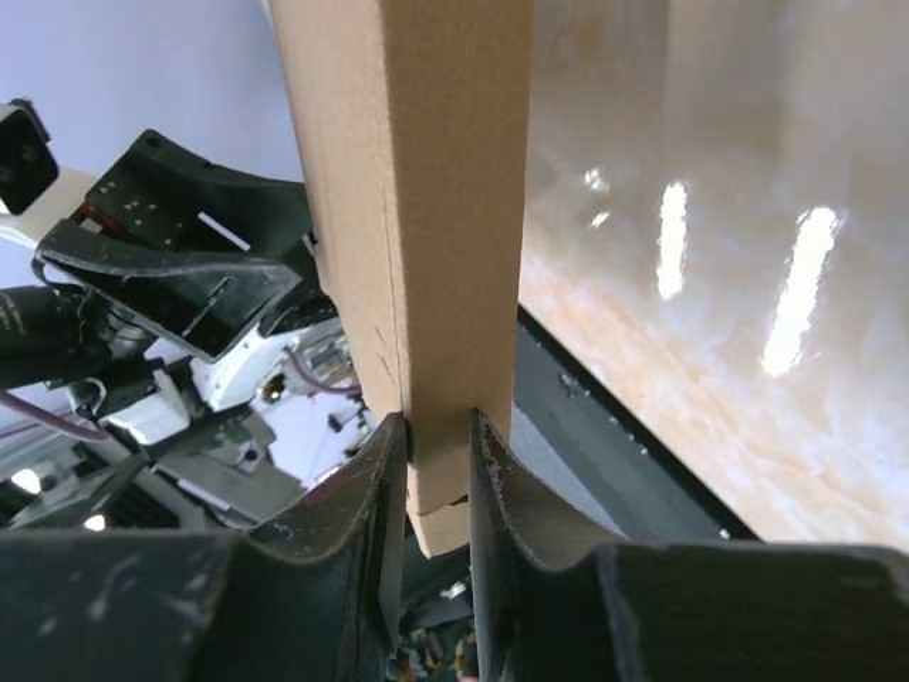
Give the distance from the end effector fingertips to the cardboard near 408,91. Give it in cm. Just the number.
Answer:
8.5
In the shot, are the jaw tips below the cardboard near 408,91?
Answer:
yes
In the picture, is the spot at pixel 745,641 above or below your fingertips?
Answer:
below
